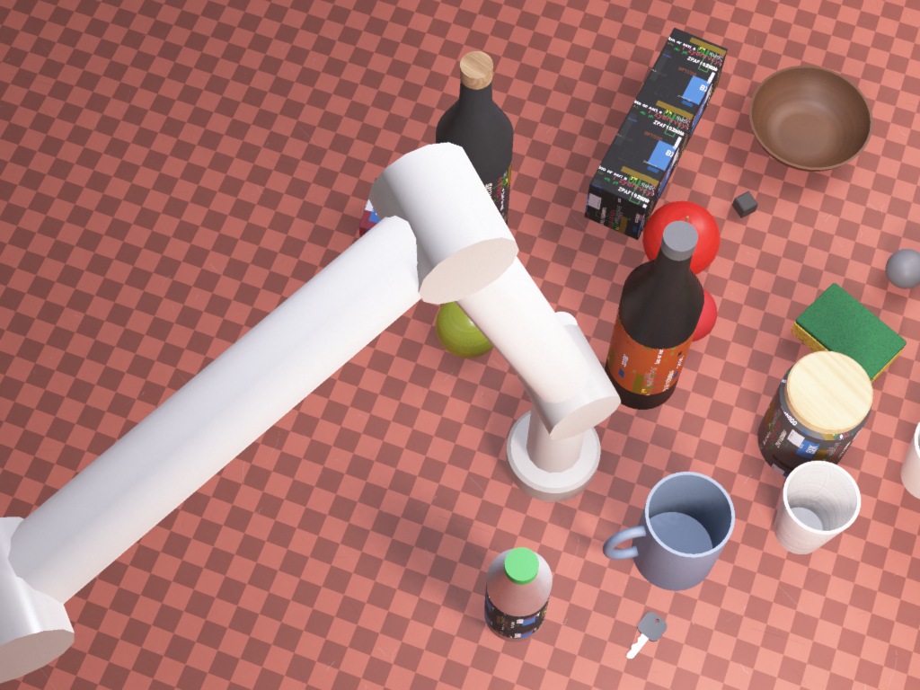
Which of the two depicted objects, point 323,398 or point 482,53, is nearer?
point 482,53

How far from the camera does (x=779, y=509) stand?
145.0 cm

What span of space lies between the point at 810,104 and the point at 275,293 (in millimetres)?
636

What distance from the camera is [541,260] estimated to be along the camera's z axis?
64.05 inches

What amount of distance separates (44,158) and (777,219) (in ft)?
2.654

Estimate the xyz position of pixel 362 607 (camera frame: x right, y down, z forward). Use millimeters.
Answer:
(-94, 255, 1467)

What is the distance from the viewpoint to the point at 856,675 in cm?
144.3

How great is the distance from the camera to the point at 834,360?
4.682 ft

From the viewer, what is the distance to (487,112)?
1420 mm

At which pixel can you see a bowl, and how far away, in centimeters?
[810, 118], 169.9 centimeters

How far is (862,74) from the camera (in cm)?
172.9

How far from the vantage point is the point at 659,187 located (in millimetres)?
1608

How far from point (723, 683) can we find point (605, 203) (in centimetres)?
50.8

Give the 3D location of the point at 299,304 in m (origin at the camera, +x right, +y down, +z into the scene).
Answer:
(-0.100, -0.025, 0.944)

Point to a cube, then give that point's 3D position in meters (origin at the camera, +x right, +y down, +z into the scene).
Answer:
[745, 205], at (0.308, -0.151, 1.635)

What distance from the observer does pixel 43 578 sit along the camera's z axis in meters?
0.898

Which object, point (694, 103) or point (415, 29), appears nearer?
point (694, 103)

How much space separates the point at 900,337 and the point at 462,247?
770 mm

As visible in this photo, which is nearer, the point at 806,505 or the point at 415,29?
the point at 806,505
